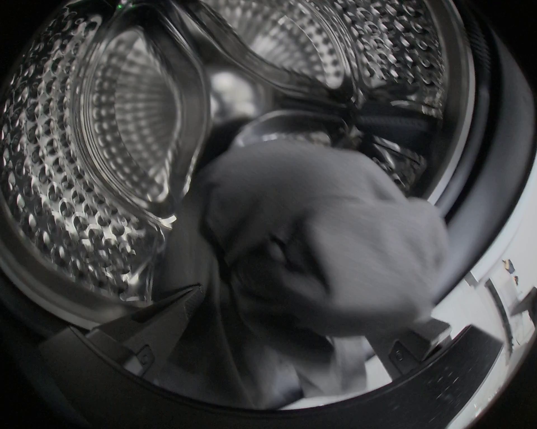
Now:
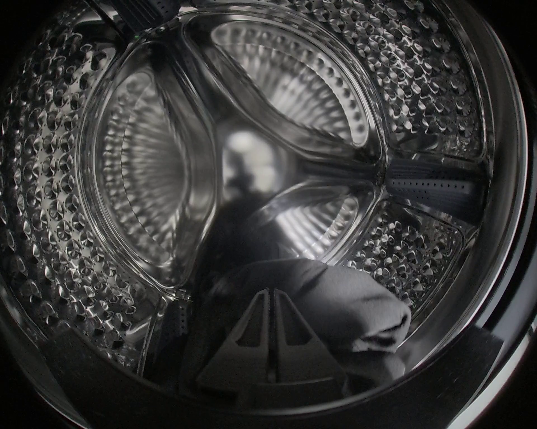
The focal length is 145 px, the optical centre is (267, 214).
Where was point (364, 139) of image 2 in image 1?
[340, 83]
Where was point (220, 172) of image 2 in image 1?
[208, 106]
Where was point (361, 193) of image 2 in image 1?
[334, 130]
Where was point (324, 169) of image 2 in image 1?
[298, 105]
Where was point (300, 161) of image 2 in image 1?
[277, 97]
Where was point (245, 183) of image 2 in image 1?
[228, 115]
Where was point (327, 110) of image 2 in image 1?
[305, 55]
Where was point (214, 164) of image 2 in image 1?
[203, 99]
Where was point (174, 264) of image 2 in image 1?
[169, 197]
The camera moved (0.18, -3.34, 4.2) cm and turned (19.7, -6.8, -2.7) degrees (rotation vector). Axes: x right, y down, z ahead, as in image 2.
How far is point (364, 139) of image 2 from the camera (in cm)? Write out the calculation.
Match in image 1: (340, 83)
Lens distortion: too large to triangulate
Estimated depth ≈ 20.8 cm
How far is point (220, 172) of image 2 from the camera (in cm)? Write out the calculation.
Match in image 1: (208, 106)
Lens distortion: too large to triangulate
Estimated depth ≈ 14.9 cm
